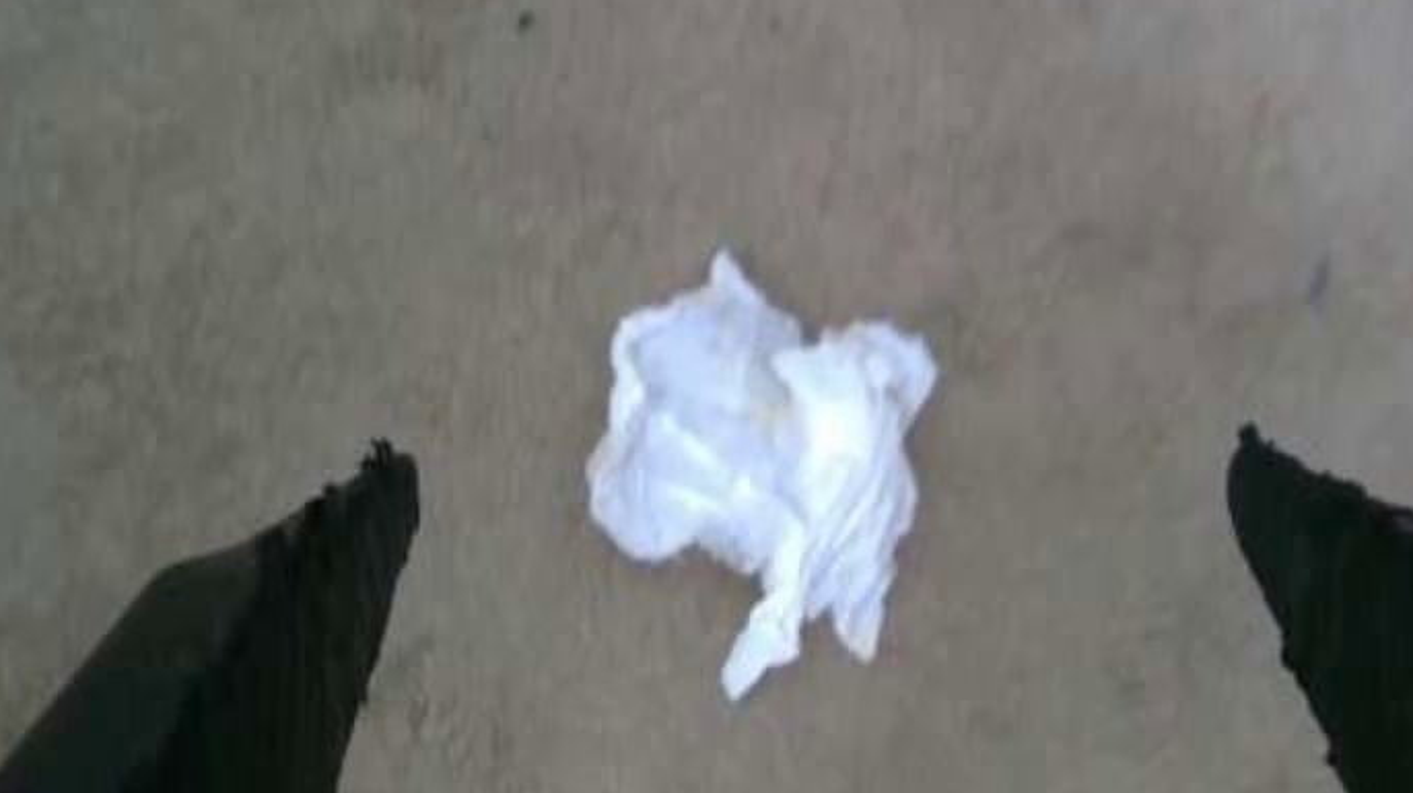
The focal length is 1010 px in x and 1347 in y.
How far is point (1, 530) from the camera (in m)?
0.321
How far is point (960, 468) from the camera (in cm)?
34.3
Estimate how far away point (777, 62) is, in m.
0.380
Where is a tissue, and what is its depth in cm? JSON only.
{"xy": [765, 456], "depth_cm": 31.6}
